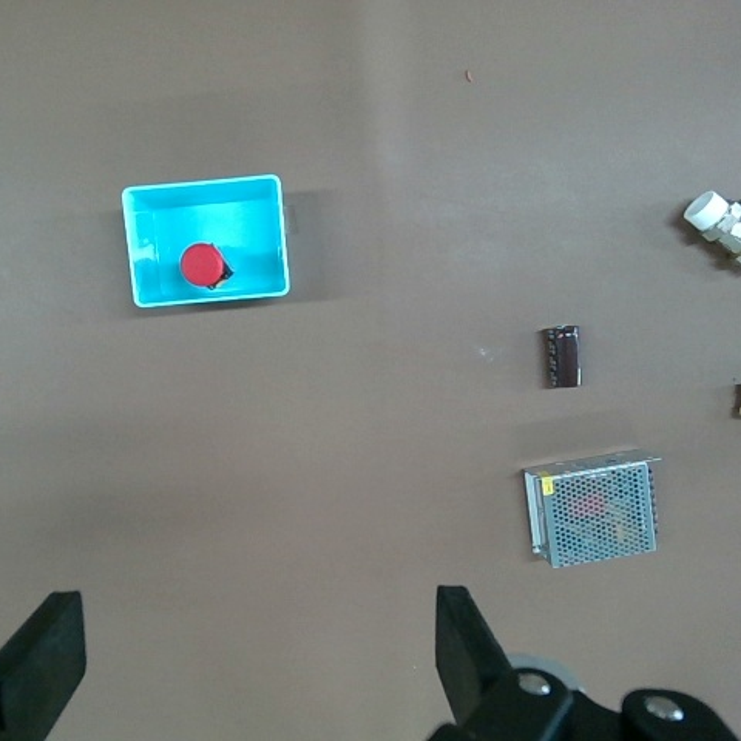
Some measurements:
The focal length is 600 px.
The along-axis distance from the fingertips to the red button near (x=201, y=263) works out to 38.5 cm.
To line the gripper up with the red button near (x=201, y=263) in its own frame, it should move 8.0 cm left and 13.1 cm up.
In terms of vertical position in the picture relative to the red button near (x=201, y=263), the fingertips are further down.
